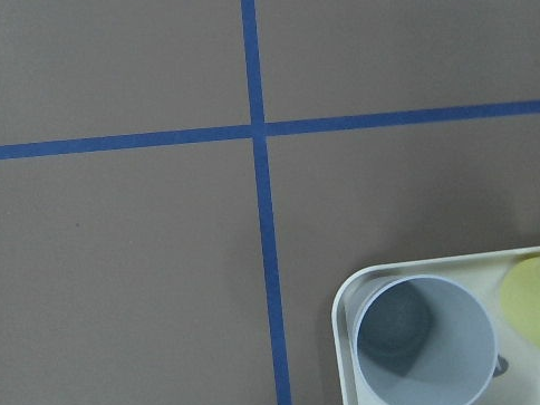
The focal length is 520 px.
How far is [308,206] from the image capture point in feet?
1.188

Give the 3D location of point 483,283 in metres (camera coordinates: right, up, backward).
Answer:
(0.145, -0.055, -0.360)

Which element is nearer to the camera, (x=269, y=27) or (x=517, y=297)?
(x=517, y=297)

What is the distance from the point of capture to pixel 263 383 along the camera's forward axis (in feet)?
1.170

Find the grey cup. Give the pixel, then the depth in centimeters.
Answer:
(423,348), 33.8 centimeters

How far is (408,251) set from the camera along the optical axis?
36.2 centimetres

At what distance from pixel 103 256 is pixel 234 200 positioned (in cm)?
9.9

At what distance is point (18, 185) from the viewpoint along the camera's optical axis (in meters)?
0.358

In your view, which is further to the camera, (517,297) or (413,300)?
(413,300)

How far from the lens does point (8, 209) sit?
14.05 inches

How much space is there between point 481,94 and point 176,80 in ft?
0.706

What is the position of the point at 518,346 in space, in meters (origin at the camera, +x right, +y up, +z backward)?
(0.168, -0.097, -0.359)

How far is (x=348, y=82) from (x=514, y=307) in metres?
0.183

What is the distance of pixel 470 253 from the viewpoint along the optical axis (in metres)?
0.363

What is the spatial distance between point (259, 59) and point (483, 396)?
0.277 m

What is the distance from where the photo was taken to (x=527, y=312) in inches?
12.39

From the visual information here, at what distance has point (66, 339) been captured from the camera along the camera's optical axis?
355 millimetres
